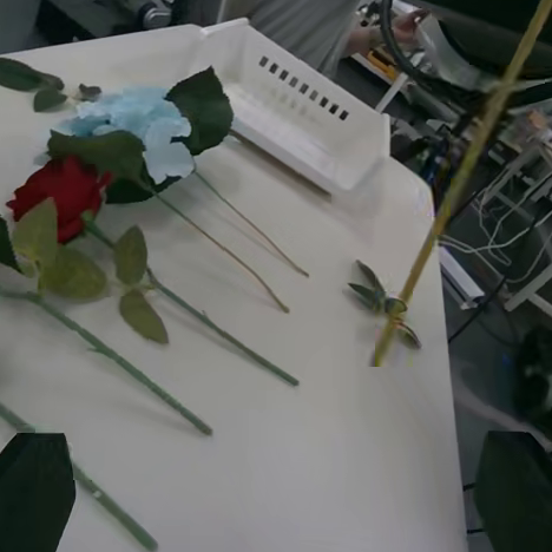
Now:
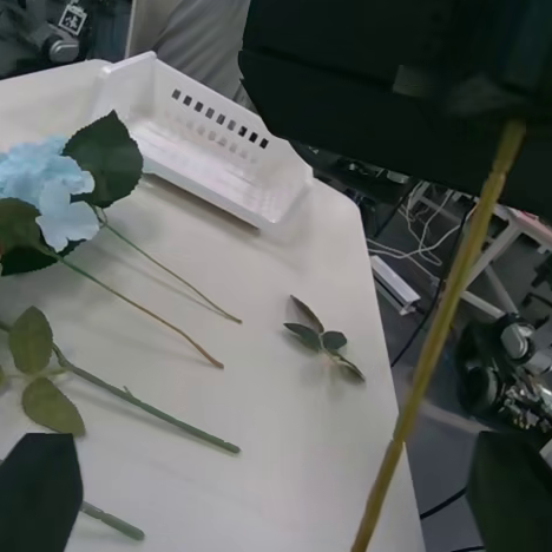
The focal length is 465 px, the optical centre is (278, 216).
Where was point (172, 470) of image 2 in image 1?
[239, 386]
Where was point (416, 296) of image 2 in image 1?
[480, 292]
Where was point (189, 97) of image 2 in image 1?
[275, 64]
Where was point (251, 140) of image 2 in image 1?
[331, 112]
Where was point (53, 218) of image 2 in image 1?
[156, 154]
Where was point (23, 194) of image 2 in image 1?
[133, 129]
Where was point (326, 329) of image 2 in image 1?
[387, 295]
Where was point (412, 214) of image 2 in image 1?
[485, 209]
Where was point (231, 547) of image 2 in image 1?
[285, 459]
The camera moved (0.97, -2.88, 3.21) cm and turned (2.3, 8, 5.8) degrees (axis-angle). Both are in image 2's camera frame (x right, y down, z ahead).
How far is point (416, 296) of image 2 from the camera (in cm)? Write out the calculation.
Match in image 1: (480, 292)
Lens distortion: small
Corrected for the turn = (480, 292) rotated by (-2.3, -8, -5.8) degrees = (415, 290)
Disparity in y = 290 − 296 = -6 px, too small to triangulate
Estimated depth ≈ 263.6 cm
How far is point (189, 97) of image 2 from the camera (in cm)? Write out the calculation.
Match in image 1: (275, 64)
Lens distortion: small
Corrected for the turn = (275, 64) rotated by (-2.3, -8, -5.8) degrees = (196, 87)
Disparity in y = 87 − 97 = -10 px
Pixels from centre = 87 − 216 = -129 px
Depth = (focal length × move down − pixels from centre × move ahead) ÷ disparity = (465 × (-2.88) − (-129) × 3.21) ÷ (-10) = (-1339.2 − (-414.09)) ÷ (-10) = -925.11 ÷ (-10) = 92.5 cm
